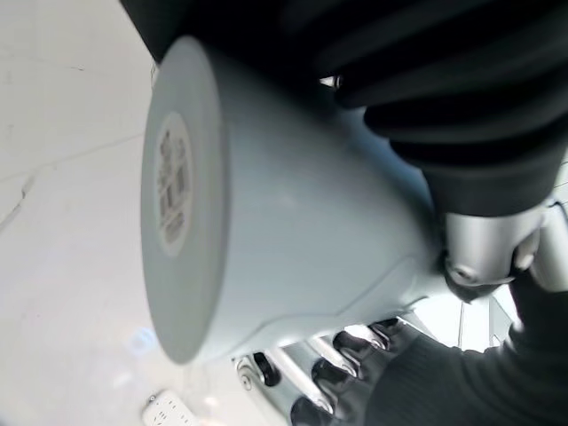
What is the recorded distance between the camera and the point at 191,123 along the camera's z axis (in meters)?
0.06

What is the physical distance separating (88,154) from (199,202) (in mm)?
754

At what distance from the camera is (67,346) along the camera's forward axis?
0.54m

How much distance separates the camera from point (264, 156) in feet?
0.18

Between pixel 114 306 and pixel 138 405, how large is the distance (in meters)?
0.21

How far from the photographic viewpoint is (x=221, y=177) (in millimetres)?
51

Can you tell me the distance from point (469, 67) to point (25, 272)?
748mm

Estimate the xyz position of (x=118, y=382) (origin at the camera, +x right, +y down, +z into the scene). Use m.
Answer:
(-0.343, 0.309, 0.559)

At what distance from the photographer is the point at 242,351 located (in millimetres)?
66

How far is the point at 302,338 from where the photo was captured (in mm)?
75

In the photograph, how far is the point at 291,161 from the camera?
58mm

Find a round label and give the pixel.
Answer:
[172, 193]

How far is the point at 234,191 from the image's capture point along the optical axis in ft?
0.17

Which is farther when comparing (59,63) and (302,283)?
(59,63)

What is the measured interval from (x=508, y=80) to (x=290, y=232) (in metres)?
0.04

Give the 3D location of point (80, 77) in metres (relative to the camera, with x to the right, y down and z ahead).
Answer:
(-0.444, -0.321, 0.591)

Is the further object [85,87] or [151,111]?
[85,87]
